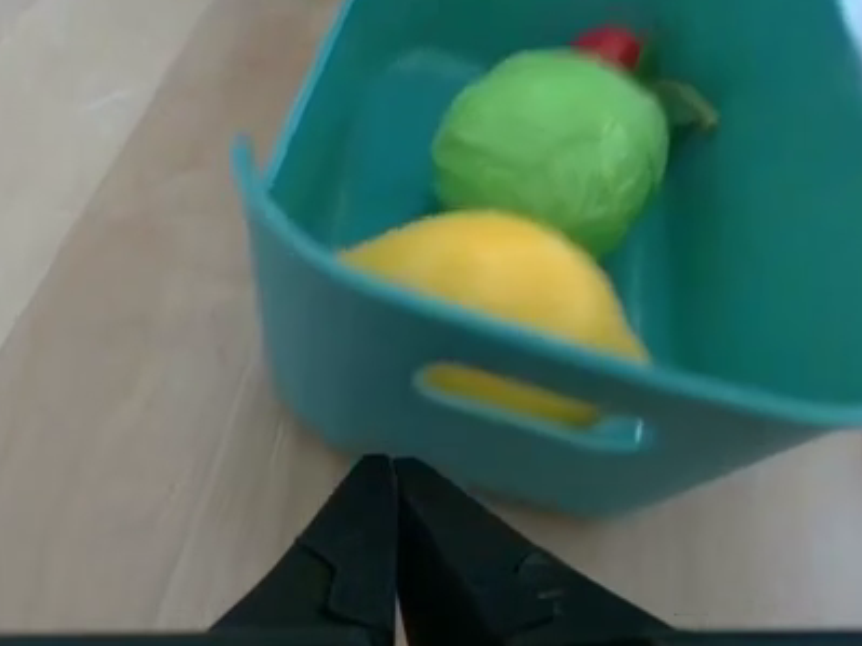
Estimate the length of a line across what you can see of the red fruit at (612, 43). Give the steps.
Real span ≈ 1.5 cm
Edge pixels: (587, 32), (640, 56)
Span in the image = √((640 - 587)² + (56 - 32)²) = 58 px
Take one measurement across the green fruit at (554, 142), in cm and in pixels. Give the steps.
Real span ≈ 4.7 cm
Edge pixels: (450, 108), (661, 178)
Span in the image = √((661 - 450)² + (178 - 108)²) = 222 px
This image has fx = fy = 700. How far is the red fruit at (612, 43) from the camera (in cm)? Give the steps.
Distance from the camera = focal length × real span / span in the image = 700 × 1.5 / 58 = 18.1 cm
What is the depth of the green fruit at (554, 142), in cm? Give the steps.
Distance from the camera = focal length × real span / span in the image = 700 × 4.7 / 222 = 14.8 cm
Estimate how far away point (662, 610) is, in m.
0.129
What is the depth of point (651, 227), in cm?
17.7
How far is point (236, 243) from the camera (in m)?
0.163
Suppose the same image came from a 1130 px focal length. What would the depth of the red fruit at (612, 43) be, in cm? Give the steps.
Distance from the camera = focal length × real span / span in the image = 1130 × 1.5 / 58 = 29.2 cm
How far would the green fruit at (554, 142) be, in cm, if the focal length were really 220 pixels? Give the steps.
Distance from the camera = focal length × real span / span in the image = 220 × 4.7 / 222 = 4.7 cm
